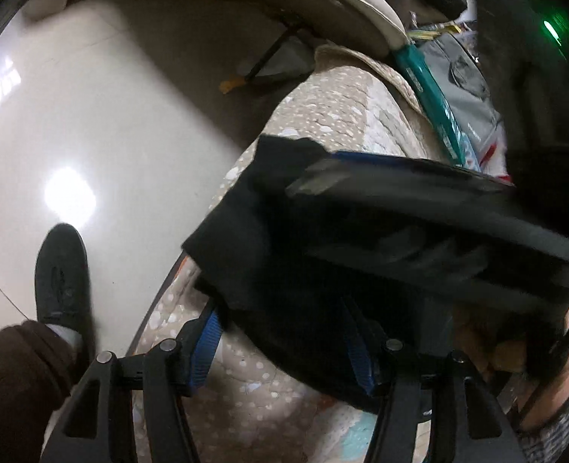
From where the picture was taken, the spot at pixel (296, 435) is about 9.1 centimetres away.
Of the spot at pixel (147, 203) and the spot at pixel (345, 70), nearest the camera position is the spot at pixel (345, 70).
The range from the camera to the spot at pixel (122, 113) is 34.9 centimetres.
